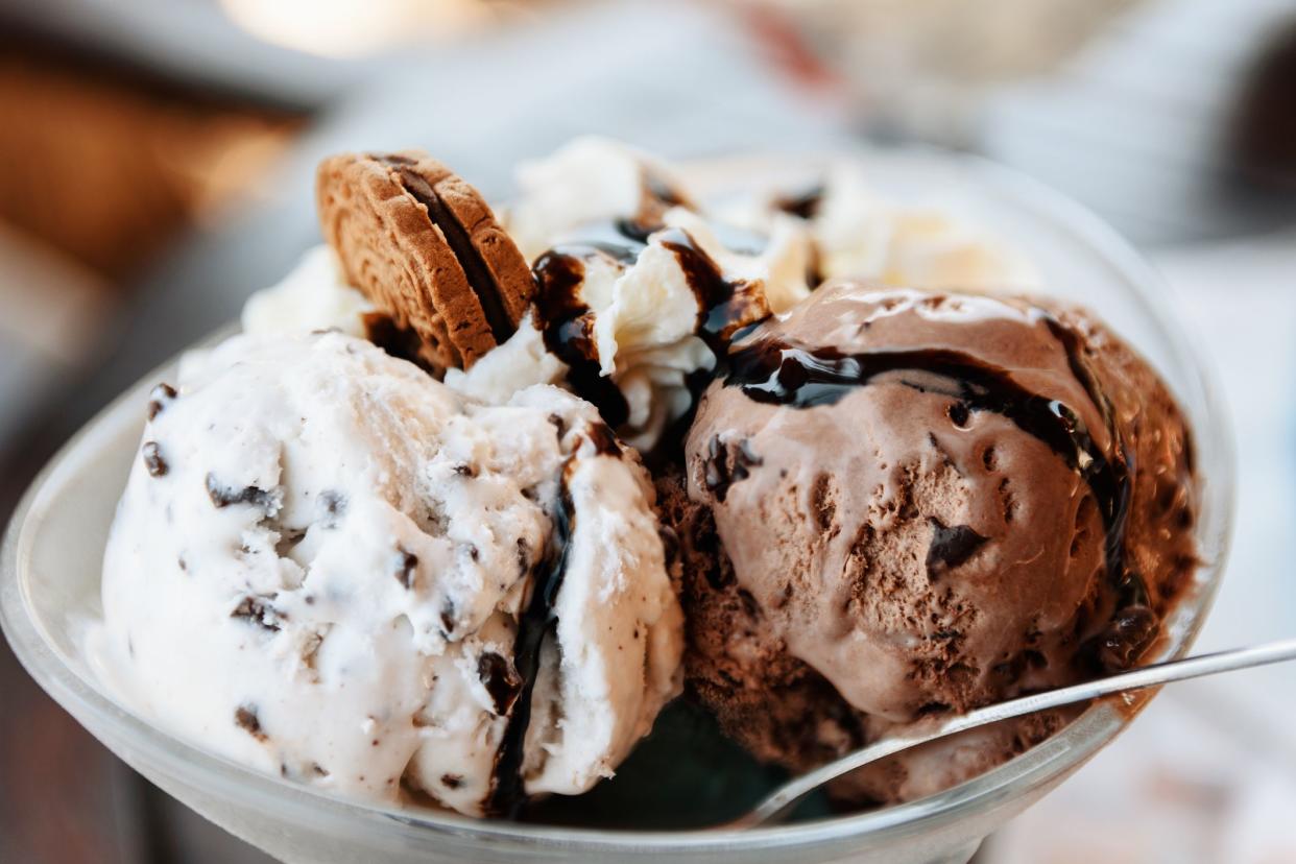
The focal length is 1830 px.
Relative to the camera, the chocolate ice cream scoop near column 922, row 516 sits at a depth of 0.196 m.
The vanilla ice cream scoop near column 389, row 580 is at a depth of 0.186 m.
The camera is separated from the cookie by 0.202 m.
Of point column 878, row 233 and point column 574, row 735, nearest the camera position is point column 574, row 735.
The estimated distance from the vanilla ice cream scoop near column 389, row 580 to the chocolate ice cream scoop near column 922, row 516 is 0.057 m.
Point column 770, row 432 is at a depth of 0.200 m.
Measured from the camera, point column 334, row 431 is 0.194 m away.
